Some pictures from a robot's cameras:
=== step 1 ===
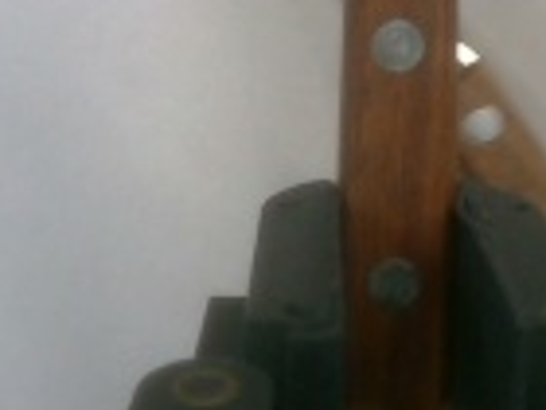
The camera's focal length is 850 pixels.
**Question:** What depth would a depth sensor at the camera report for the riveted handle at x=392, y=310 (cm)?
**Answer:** About 8.3 centimeters.

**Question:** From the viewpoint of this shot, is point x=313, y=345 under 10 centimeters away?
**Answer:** Yes.

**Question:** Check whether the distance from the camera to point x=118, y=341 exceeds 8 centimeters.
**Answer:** Yes.

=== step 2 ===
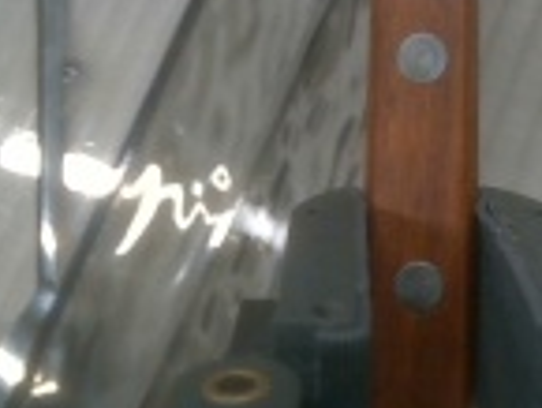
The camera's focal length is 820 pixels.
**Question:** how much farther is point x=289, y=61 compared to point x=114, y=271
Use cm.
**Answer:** About 5.9 centimeters.

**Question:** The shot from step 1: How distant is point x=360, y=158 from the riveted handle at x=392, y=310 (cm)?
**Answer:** About 1.6 centimeters.

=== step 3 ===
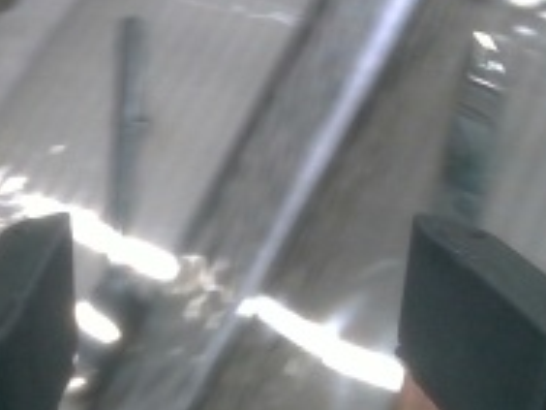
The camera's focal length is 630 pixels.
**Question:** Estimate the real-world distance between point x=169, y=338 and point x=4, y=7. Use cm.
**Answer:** About 20.5 centimeters.

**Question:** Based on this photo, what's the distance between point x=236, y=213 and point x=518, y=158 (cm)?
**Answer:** About 12.2 centimeters.

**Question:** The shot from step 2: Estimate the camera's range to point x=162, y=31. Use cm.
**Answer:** About 26.6 centimeters.

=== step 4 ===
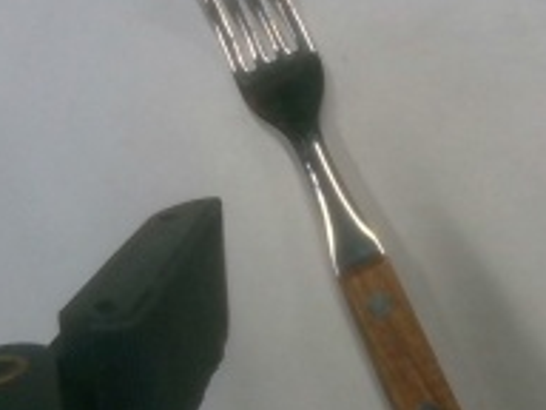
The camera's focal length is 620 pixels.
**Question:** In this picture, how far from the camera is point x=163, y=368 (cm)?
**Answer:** About 7.5 centimeters.

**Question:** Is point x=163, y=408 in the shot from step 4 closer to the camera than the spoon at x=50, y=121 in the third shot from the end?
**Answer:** Yes.

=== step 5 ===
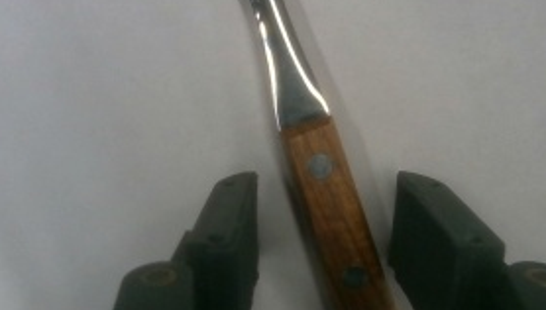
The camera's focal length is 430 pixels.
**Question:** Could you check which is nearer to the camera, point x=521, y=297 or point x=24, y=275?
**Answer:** Point x=521, y=297.

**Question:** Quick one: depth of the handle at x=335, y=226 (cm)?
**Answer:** About 10.2 centimeters.

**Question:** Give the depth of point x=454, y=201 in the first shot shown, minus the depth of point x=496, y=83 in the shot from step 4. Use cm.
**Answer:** -7.3 centimeters.

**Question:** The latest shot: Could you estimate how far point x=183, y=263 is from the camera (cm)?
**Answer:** About 6.8 centimeters.

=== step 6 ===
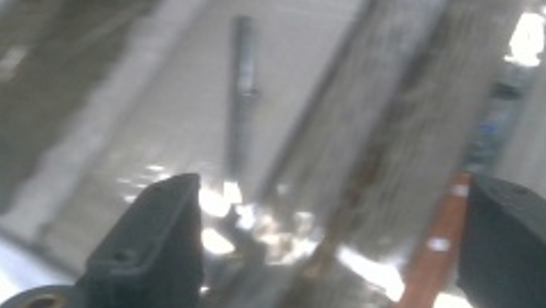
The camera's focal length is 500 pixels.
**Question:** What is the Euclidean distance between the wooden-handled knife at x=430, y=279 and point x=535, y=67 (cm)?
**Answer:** About 12.4 centimeters.

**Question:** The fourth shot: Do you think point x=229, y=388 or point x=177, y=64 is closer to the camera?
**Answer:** Point x=229, y=388.

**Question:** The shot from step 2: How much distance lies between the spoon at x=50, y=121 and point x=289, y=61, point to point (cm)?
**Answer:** About 8.4 centimeters.

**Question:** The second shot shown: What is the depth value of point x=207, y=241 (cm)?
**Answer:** About 21.1 centimeters.

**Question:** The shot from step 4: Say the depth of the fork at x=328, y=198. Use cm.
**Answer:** About 16.4 centimeters.

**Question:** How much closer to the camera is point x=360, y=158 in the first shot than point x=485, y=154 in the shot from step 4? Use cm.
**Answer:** 6.9 centimeters.

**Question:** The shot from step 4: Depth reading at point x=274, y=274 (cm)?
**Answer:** About 16.4 centimeters.

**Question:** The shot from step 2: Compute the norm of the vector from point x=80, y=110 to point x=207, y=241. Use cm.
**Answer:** About 7.8 centimeters.

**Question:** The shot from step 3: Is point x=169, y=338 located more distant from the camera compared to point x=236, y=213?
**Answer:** Yes.

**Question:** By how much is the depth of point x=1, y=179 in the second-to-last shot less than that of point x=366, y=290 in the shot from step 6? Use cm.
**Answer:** 9.9 centimeters.

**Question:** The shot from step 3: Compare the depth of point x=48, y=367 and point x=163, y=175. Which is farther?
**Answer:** Point x=163, y=175.

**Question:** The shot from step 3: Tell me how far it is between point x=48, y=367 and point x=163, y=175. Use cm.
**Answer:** About 19.1 centimeters.

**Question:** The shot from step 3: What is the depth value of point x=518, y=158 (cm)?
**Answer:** About 25.9 centimeters.

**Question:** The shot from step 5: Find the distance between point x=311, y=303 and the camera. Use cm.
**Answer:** About 10.9 centimeters.

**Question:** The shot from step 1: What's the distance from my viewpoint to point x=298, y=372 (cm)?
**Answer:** About 6.6 centimeters.

